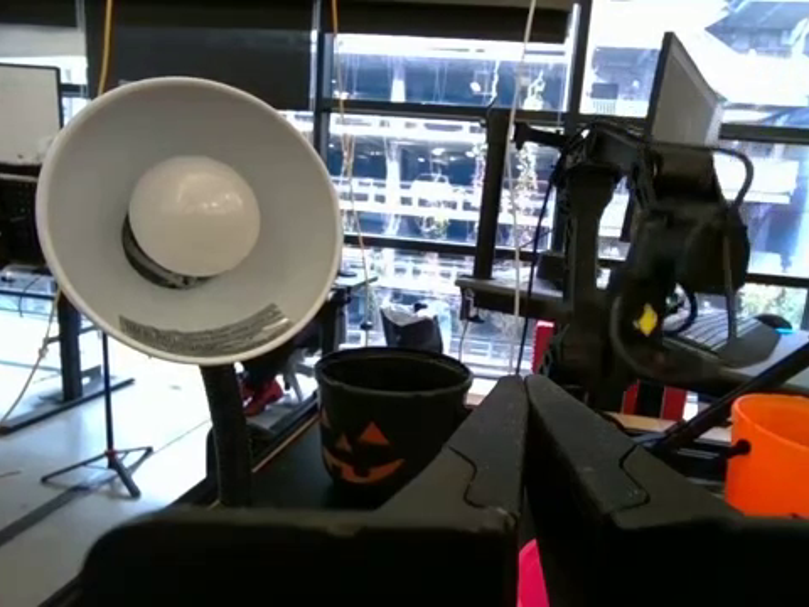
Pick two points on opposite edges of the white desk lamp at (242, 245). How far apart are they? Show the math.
Physical span ~ 12.3 cm
Edges: (120, 339), (329, 180)
Span in pixels = sqrt((329 - 120)**2 + (339 - 180)**2) = 263 px
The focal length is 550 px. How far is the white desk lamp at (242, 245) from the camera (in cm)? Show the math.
Depth = focal length * physical span / span in pixels = 550 * 12.3 / 263 = 25.7 cm
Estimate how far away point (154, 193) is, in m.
0.251
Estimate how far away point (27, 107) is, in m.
3.183
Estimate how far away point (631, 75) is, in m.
3.041
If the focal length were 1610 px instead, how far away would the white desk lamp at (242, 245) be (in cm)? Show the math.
Depth = focal length * physical span / span in pixels = 1610 * 12.3 / 263 = 75.3 cm
